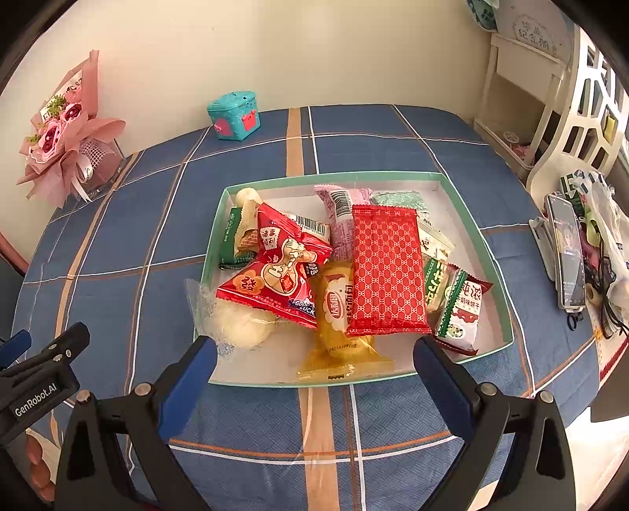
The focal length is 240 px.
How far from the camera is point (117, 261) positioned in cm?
28.6

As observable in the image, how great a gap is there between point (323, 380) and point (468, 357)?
13.4 centimetres

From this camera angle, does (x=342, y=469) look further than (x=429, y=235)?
No

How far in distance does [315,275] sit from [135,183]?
0.470 m

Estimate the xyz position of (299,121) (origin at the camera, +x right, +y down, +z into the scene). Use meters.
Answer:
(-0.029, -0.306, 0.428)

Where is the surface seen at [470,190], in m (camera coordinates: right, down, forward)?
(0.244, -0.125, 0.304)

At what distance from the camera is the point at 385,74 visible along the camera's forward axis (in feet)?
1.319

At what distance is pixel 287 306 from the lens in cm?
17.3

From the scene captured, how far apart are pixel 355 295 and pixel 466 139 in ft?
1.552

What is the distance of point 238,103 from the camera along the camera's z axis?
0.349 metres

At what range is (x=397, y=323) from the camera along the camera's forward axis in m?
0.158

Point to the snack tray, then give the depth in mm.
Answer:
[458,208], 258 mm

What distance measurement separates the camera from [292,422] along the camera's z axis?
6.98 inches

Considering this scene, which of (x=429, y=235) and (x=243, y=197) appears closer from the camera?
(x=429, y=235)

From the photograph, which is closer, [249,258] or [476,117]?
[249,258]

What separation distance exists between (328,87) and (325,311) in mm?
516

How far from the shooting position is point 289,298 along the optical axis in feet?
0.555

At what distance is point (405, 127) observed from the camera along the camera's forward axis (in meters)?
0.401
